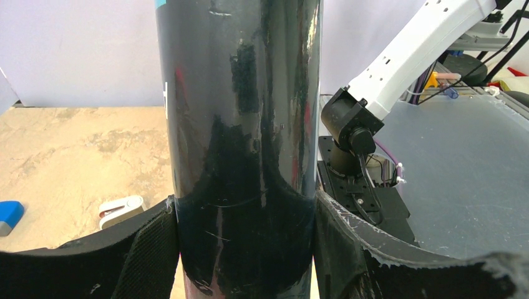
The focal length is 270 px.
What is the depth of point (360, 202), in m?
0.429
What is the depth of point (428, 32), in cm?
34.4
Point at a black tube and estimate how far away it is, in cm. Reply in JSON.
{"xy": [239, 45], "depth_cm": 8.2}
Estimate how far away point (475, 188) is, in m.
0.471
